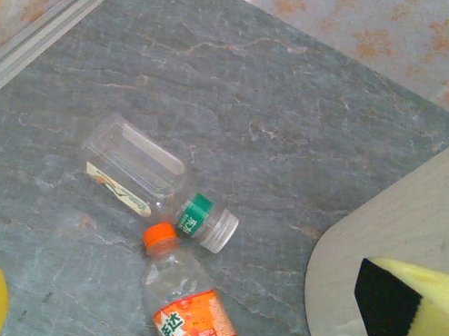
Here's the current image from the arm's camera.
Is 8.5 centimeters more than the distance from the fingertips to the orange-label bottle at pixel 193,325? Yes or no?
No.
